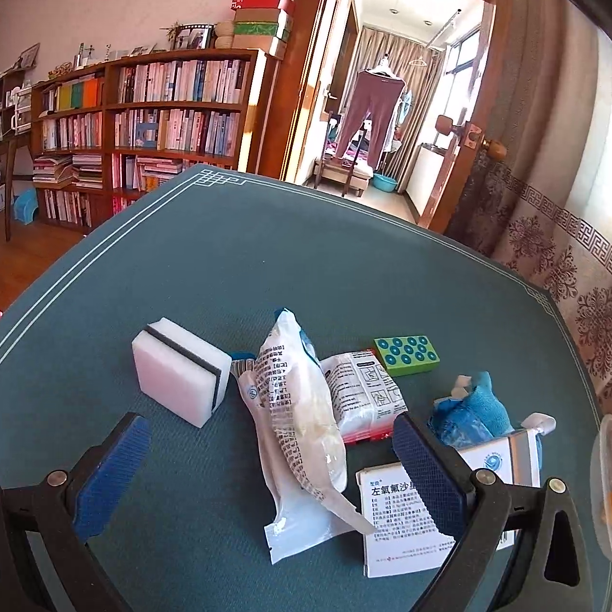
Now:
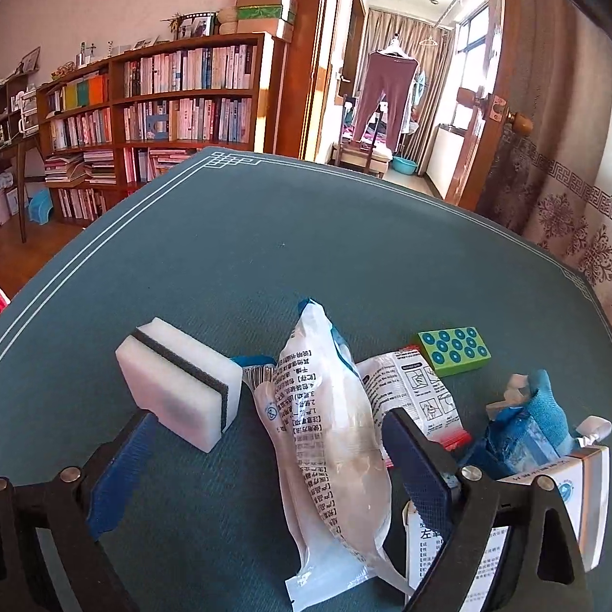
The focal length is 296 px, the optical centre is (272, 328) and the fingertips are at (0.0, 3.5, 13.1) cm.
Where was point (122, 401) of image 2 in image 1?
[124, 391]
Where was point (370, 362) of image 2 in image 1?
[331, 360]
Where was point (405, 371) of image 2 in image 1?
[360, 367]
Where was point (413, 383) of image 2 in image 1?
[366, 377]
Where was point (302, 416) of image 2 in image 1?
[276, 394]
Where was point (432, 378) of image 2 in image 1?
[382, 374]
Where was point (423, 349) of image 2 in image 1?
[378, 352]
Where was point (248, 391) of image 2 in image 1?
[233, 378]
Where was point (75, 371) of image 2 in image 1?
[81, 365]
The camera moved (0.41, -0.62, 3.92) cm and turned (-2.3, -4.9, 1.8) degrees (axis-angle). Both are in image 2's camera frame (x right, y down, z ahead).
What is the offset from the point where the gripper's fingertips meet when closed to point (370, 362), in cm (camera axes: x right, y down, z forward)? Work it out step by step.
In image 1: (331, 360)
Lens distortion: small
Corrected for the turn = (331, 360) rotated by (2.3, 4.9, -1.8) degrees = (358, 346)
Disparity in y = 346 - 362 = -16 px
Pixels from centre = 346 - 328 = 18 px
Depth = (focal length * move down - pixels from centre * move ahead) / disparity = (296 * (-0.62) - 18 * 3.92) / (-16) = (-183.52 - 70.56) / (-16) = -254.08 / (-16) = 15.9 cm
Right of the camera: about 5.5 cm
Down from the camera: about 1.9 cm
From the fingertips = (right, down, depth) - fingertips = (5.5, 1.9, 15.9) - (0.0, 3.5, 13.1) = (5.5, -1.6, 2.8) cm
Between the fingers? no
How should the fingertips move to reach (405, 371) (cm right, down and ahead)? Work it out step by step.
In image 1: (360, 367)
Lens distortion: too large to triangulate
Estimated depth: about 14.4 cm
Right of the camera: about 7.0 cm
Down from the camera: about 2.3 cm
From the fingertips = (right, down, depth) - fingertips = (7.0, 2.3, 14.4) - (0.0, 3.5, 13.1) = (7.0, -1.2, 1.3) cm
Between the fingers? no
